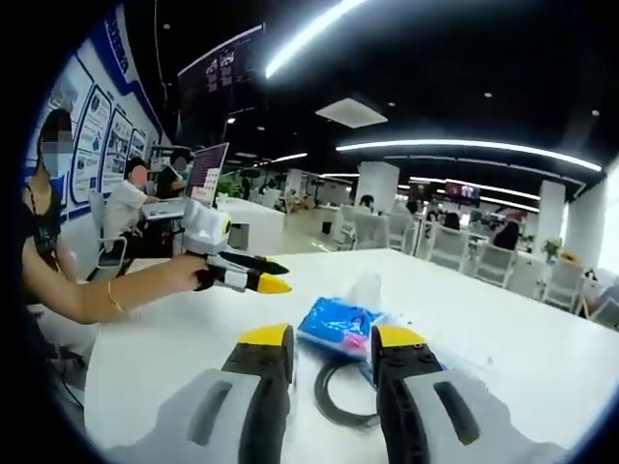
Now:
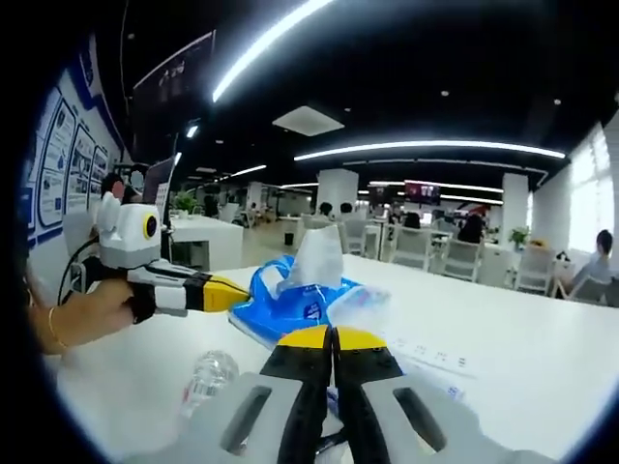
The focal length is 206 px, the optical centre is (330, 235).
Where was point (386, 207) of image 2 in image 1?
[425, 204]
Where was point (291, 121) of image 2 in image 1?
[335, 112]
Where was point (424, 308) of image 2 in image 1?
[459, 308]
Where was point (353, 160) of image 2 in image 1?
[394, 155]
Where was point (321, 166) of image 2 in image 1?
[362, 158]
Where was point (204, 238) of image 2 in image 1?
[245, 221]
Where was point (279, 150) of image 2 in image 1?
[320, 139]
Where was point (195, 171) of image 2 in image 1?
[235, 155]
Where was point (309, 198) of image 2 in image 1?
[348, 189]
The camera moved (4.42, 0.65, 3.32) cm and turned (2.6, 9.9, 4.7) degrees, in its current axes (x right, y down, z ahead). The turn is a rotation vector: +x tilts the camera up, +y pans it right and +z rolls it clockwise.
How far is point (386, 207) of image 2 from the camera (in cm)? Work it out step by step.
Same point in image 1: (425, 204)
Lens distortion: too large to triangulate
Depth ≈ 394.8 cm
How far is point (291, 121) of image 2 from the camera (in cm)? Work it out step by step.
Same point in image 1: (335, 112)
Lens distortion: too large to triangulate
Depth ≈ 344.8 cm
